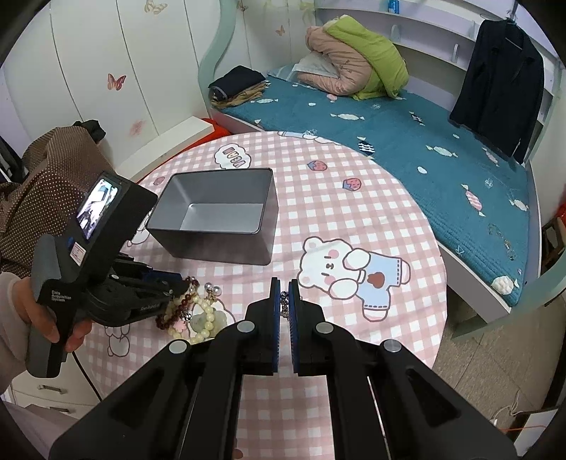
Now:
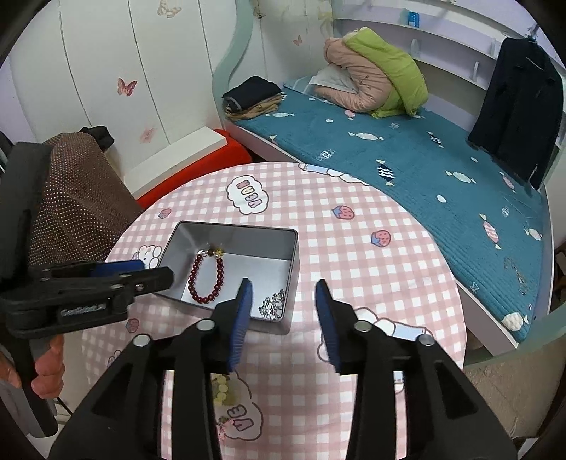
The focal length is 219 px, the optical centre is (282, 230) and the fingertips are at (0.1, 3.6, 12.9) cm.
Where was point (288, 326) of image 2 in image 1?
[269, 257]
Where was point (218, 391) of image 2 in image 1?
[206, 321]
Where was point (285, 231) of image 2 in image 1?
[262, 170]
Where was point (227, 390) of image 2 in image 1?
[215, 320]
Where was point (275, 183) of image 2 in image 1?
[257, 147]
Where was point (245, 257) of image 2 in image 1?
[229, 205]
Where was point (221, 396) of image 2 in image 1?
[209, 325]
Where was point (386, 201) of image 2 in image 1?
[356, 156]
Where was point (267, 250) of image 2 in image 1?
[248, 193]
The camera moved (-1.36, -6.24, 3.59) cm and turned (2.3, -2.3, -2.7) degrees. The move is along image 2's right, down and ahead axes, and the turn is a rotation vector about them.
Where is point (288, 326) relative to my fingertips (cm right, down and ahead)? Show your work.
In image 1: (269, 257)
Lens distortion: too large to triangulate
Depth by eye ≈ 20.1 cm
Right of the camera ≈ 0.6 cm
Down from the camera ≈ 9.5 cm
Offset = (right, down, depth) - fingertips = (0.6, 9.5, 20.1) - (0.1, 3.6, 12.9) = (0.5, 5.9, 7.2) cm
Would closing now pinch that exact spot? no
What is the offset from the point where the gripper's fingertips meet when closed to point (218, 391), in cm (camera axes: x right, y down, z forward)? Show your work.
In image 1: (206, 321)
Lens distortion: too large to triangulate
Depth by eye ≈ 17.1 cm
Right of the camera ≈ -6.5 cm
Down from the camera ≈ 16.4 cm
Offset = (right, down, depth) - fingertips = (-6.5, 16.4, 17.1) - (0.1, 3.6, 12.9) = (-6.6, 12.8, 4.2) cm
Would closing now pinch that exact spot? no
